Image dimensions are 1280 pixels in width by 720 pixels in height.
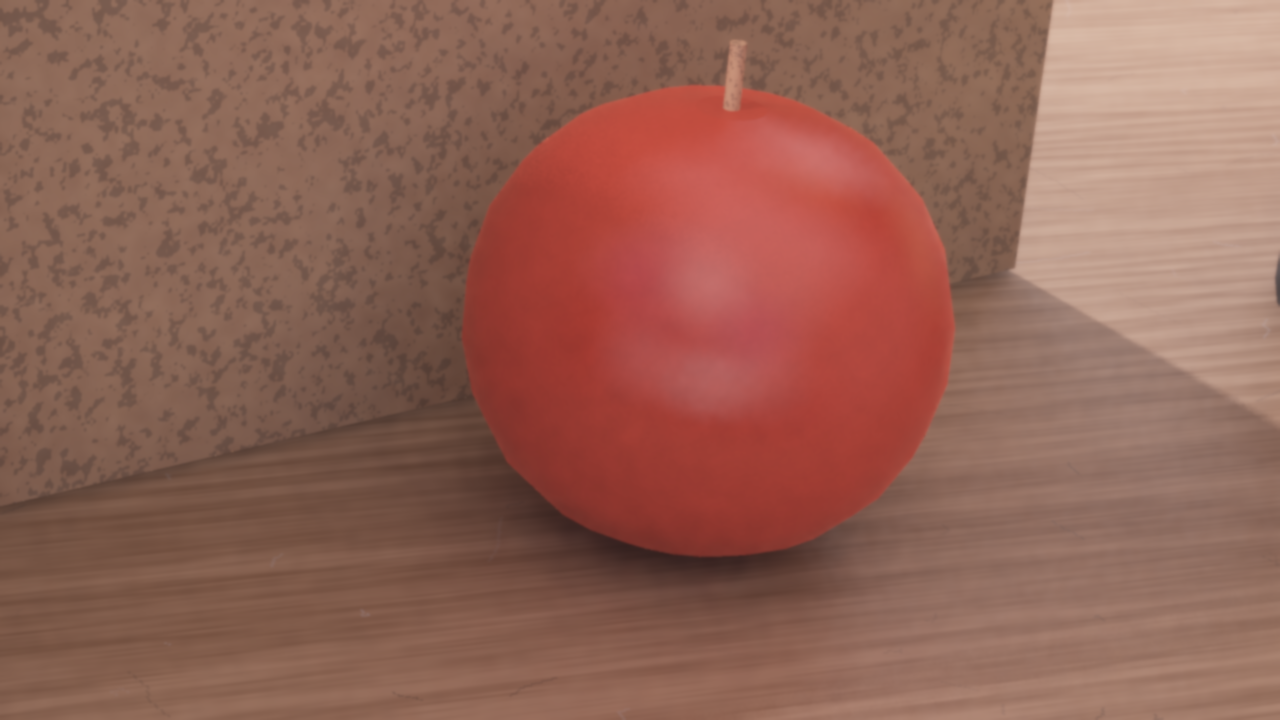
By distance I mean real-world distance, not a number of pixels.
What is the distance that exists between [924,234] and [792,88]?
8.9cm

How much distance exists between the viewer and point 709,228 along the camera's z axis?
0.55 m

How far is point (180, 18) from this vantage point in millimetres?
564

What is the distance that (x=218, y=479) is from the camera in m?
0.59

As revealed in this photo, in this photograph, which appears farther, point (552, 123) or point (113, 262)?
point (552, 123)

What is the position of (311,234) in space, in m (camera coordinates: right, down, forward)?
(-0.051, -0.019, 0.595)

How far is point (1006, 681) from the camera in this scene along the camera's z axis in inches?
21.93

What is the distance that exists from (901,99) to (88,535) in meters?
0.17

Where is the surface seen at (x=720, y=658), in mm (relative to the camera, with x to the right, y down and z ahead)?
(12, 43, 555)

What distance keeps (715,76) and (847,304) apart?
0.319ft

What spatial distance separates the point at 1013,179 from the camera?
2.281ft

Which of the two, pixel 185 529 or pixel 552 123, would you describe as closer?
pixel 185 529

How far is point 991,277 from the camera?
0.70 metres

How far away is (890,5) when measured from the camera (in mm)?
658

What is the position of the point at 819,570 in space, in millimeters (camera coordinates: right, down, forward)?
(27, 32, 584)

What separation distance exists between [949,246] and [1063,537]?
0.329ft

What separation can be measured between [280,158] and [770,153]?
79 mm

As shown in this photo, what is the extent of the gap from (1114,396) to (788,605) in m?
0.11

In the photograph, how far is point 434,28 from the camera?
59.6 cm

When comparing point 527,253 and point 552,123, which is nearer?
point 527,253

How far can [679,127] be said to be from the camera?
56.2 cm
